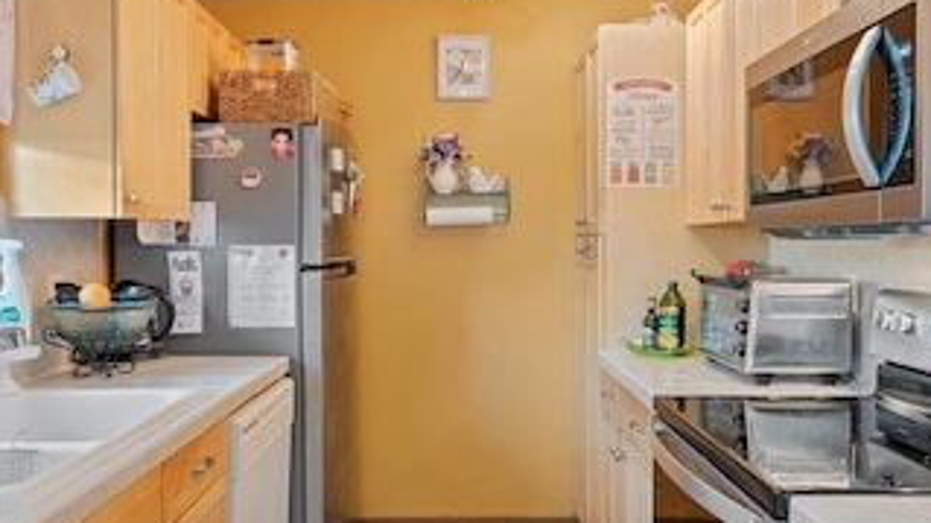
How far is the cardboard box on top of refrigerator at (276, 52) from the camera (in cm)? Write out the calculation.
Edges: (244, 53), (300, 54)
Actual size ≈ 21.9 cm
Size in pixels = √((300 − 244)² + (54 − 53)²) = 56 px
Focal length ≈ 820 px
Distance from the camera = focal length × actual size / size in pixels = 820 × 21.9 / 56 = 320.7 cm
